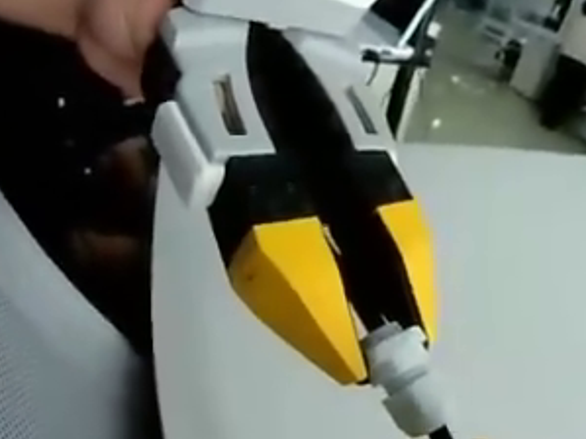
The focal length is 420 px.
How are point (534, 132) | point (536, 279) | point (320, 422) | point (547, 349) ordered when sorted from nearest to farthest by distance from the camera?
1. point (320, 422)
2. point (547, 349)
3. point (536, 279)
4. point (534, 132)

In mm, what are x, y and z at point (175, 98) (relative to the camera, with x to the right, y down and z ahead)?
(-41, -38, 130)

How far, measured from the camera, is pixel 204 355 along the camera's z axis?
1.007ft

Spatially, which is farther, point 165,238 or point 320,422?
point 165,238

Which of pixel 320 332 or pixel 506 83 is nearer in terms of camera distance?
pixel 320 332

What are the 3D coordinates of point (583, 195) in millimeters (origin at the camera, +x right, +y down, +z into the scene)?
(493, -50, 588)

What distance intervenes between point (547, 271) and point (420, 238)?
38.2 centimetres

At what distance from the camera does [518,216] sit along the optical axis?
19.73 inches

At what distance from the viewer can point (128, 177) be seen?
2.512ft

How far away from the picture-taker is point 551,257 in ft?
1.435

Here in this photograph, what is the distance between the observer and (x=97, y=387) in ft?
0.932

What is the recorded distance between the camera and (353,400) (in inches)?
11.14

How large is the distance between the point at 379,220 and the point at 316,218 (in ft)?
0.076

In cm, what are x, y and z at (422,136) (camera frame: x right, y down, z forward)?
(77.3, -52.0, 242.4)

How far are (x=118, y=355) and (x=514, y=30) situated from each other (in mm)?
4572

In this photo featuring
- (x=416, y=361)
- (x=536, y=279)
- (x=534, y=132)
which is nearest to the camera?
(x=416, y=361)

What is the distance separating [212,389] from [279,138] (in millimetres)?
215

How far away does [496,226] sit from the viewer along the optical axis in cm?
47.8

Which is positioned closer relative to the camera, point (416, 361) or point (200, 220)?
point (416, 361)

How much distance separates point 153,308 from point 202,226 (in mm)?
114

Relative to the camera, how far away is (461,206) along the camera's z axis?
1.656 ft

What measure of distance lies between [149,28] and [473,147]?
0.627m

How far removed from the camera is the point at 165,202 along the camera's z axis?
0.452 m
